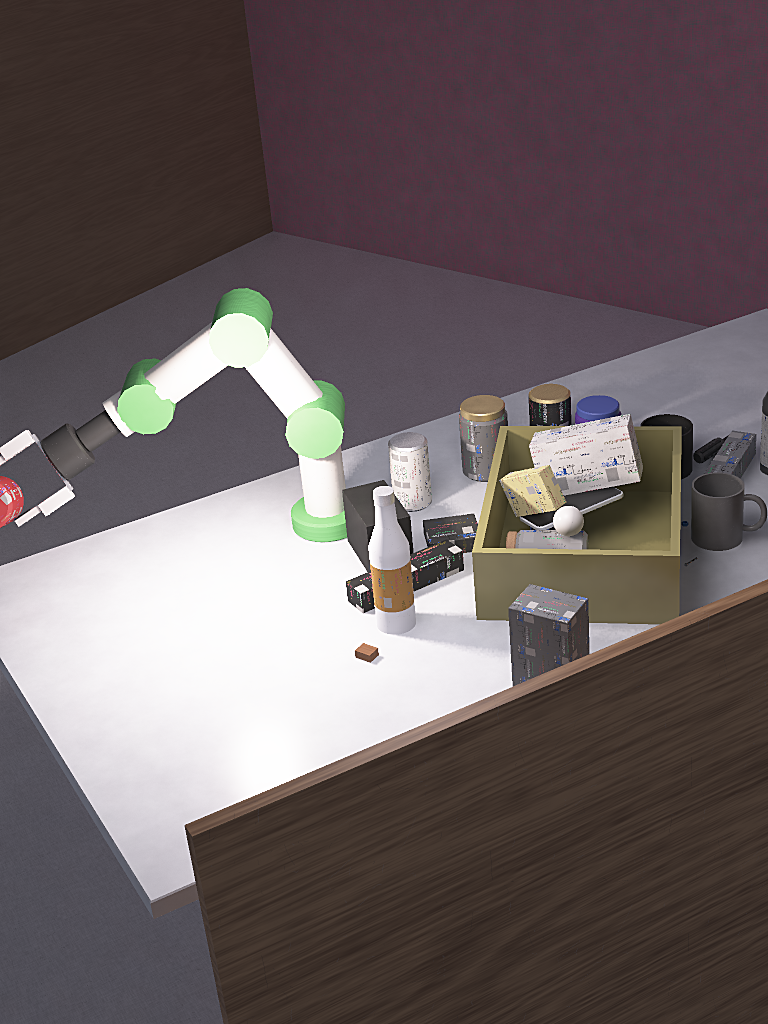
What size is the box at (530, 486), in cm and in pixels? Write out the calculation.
True size ≈ 7.3 cm
Edges: (523, 470), (542, 512)
Apparent size = √((542 - 523)² + (512 - 470)²) = 46 px
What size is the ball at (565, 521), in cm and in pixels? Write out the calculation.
True size ≈ 4.5 cm
Edges: (553, 521), (583, 521)
Apparent size = 583 - 553 = 30 px
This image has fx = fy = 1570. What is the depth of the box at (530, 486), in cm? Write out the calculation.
Distance = focal length × true size / apparent size = 1570 × 7.3 / 46 = 249.2 cm
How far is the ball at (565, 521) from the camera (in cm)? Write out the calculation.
Distance = focal length × true size / apparent size = 1570 × 4.5 / 30 = 235.5 cm
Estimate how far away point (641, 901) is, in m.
1.93
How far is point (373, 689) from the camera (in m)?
2.23
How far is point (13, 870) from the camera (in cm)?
334.3
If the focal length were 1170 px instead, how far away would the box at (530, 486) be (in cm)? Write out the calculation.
Distance = focal length × true size / apparent size = 1170 × 7.3 / 46 = 185.7 cm
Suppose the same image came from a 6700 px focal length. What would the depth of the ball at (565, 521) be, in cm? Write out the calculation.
Distance = focal length × true size / apparent size = 6700 × 4.5 / 30 = 1005.0 cm
